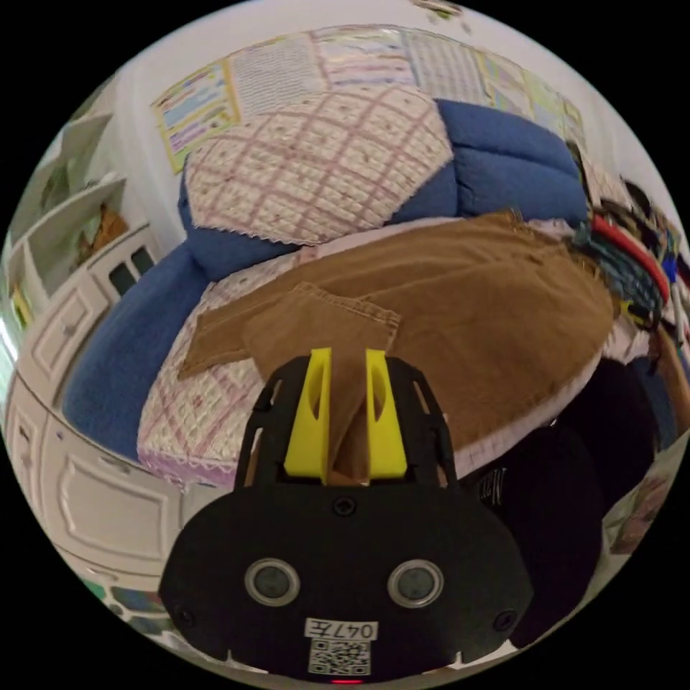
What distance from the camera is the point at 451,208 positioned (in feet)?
2.898

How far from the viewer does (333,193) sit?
0.801 m

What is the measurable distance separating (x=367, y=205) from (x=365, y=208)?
15mm

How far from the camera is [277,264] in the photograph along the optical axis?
91.0 cm

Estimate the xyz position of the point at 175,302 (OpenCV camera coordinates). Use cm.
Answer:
(-91.1, -26.0, 81.0)

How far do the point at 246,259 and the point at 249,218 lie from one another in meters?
0.230

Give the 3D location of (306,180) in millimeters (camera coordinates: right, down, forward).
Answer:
(-206, -836, 761)

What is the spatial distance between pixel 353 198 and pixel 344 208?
0.069 meters

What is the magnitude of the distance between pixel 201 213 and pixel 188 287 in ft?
1.421

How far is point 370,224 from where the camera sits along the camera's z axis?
2.995 feet

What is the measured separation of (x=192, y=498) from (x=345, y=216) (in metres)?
1.950

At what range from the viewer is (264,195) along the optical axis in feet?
2.585

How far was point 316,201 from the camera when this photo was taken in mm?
820

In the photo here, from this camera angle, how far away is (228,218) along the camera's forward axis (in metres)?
0.819

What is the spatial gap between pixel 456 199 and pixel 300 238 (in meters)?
0.898

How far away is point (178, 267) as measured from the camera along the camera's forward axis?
83.0 centimetres

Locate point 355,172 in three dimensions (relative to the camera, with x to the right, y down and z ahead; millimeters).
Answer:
(31, -863, 744)

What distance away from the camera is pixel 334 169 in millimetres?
738
